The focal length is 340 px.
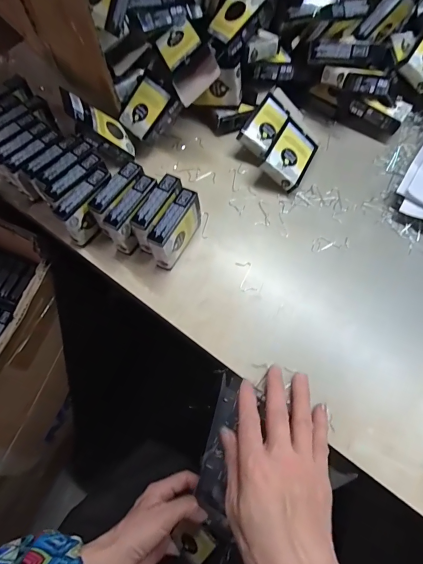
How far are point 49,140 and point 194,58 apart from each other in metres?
0.189

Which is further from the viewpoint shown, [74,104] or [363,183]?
[363,183]

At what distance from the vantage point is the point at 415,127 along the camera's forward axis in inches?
18.17

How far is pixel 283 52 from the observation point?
43.9 centimetres

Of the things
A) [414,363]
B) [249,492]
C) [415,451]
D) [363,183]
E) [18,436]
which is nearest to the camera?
[249,492]

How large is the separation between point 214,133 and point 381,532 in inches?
35.75

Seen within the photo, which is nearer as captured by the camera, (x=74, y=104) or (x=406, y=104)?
(x=74, y=104)

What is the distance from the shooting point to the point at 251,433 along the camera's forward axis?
28.0cm

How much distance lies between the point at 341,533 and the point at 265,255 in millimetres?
778

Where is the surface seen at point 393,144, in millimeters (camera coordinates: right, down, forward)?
(239, -180, 449)

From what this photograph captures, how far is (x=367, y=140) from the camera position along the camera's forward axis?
17.96 inches

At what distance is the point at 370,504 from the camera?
2.638 feet

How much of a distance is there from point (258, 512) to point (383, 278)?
0.864ft

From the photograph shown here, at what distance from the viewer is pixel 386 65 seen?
0.462 meters

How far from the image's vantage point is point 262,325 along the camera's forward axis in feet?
1.165

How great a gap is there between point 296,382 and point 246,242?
0.537 ft

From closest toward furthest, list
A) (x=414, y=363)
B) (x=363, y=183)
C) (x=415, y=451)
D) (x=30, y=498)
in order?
1. (x=415, y=451)
2. (x=414, y=363)
3. (x=363, y=183)
4. (x=30, y=498)

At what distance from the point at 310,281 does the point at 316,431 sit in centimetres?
15.2

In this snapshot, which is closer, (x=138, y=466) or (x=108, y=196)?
(x=108, y=196)

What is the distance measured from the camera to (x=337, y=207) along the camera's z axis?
0.415 m

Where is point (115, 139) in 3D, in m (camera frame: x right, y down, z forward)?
(-0.116, -0.173, 0.417)

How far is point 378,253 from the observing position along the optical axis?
38.8cm

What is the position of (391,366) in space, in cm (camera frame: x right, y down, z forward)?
(17.8, 8.4, 34.0)
